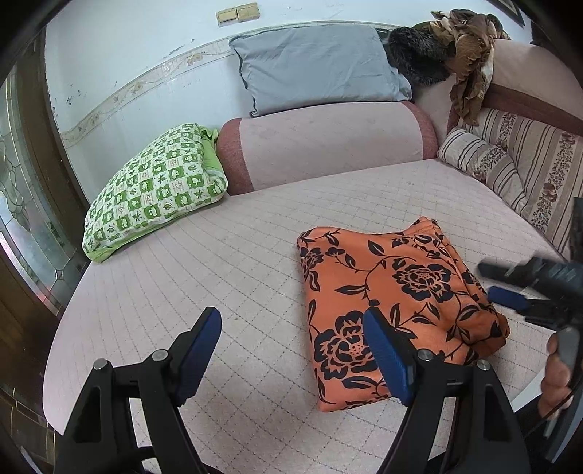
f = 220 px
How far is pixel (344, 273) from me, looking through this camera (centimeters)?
27.6cm

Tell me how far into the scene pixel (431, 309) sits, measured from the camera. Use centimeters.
20.3cm

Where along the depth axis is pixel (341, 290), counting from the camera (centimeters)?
25.3cm

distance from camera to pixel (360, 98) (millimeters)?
664mm

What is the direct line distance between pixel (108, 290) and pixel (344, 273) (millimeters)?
571mm

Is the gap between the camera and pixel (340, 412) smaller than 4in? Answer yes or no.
No

